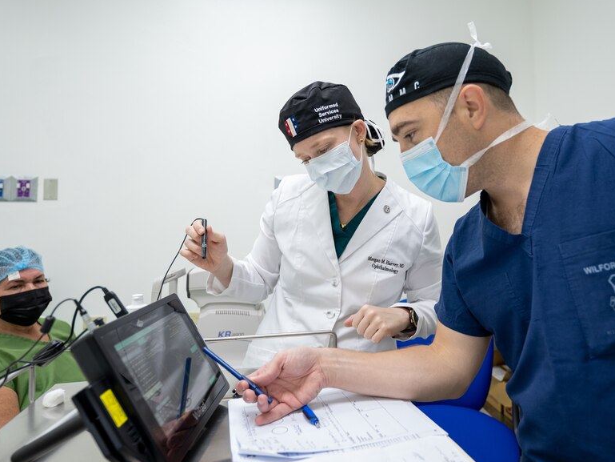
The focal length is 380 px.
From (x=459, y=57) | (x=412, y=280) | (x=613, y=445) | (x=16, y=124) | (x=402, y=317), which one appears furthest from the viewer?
(x=16, y=124)

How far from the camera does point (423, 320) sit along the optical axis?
110 centimetres

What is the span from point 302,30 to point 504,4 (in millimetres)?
1372

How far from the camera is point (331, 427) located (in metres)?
0.68

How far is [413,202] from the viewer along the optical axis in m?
1.37

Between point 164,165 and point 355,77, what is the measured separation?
1.31 metres

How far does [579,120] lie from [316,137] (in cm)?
188

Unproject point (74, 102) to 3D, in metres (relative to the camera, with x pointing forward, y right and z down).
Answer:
(2.22, -1.34, -0.74)

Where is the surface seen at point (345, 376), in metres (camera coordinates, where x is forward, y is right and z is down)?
(0.83, 0.08, 0.32)

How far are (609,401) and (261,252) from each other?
1.11 metres

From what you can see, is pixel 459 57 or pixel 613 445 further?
pixel 459 57

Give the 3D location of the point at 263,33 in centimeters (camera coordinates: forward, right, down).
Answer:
(233, -27, -121)

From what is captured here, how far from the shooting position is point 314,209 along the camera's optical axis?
140 centimetres

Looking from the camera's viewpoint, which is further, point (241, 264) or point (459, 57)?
point (241, 264)

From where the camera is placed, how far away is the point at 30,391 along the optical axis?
2.97 feet

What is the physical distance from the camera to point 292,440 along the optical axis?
2.07ft

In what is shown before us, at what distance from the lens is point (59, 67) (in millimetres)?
2207

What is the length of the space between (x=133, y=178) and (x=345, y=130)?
1536 mm

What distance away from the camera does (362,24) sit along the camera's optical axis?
2.41 metres

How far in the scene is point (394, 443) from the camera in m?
0.61

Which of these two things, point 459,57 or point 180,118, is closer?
point 459,57

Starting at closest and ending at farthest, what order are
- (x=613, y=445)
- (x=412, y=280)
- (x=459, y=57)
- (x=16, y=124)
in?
(x=613, y=445) < (x=459, y=57) < (x=412, y=280) < (x=16, y=124)

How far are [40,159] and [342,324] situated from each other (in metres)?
2.04
